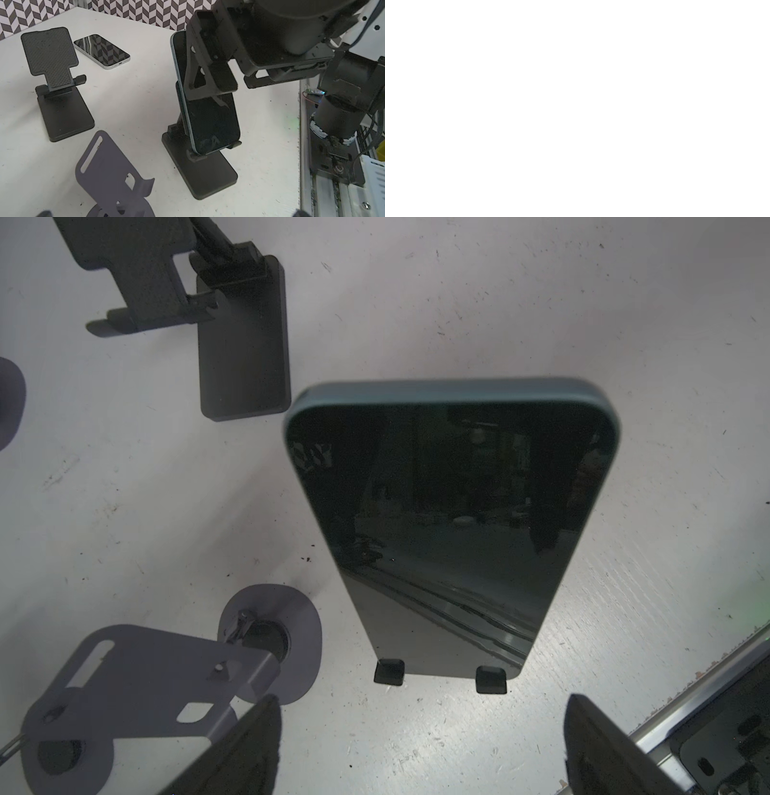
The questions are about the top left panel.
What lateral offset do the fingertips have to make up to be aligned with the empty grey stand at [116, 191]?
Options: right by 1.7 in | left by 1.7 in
left by 1.7 in
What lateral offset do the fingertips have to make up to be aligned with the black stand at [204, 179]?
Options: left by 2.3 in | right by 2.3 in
right by 2.3 in
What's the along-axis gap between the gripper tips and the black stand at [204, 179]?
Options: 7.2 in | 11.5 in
7.2 in
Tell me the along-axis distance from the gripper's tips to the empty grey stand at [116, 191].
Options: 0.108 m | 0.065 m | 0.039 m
0.108 m
